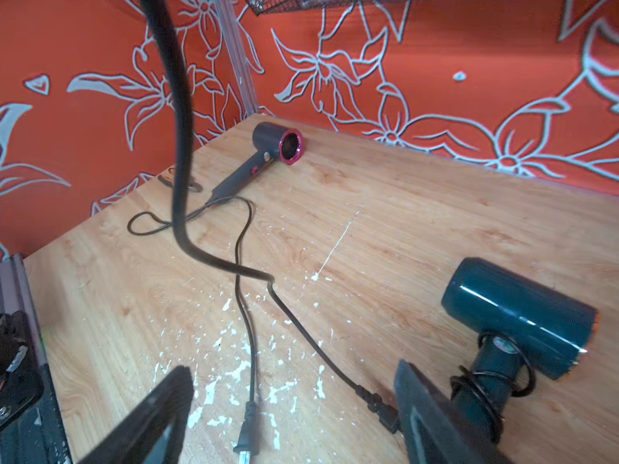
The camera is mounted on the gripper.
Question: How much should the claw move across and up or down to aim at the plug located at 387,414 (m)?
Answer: 0.090 m right and 0.181 m down in the gripper's frame.

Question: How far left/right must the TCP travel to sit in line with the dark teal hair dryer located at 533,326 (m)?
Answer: From here, 0.221 m right.

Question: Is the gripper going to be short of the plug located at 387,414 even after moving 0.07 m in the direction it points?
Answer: Yep

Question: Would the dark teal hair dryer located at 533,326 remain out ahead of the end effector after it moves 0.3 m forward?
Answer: Nope

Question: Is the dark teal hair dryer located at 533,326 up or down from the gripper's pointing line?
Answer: In the end effector's frame, pointing straight at the dark teal hair dryer located at 533,326 requires the gripper to move down.

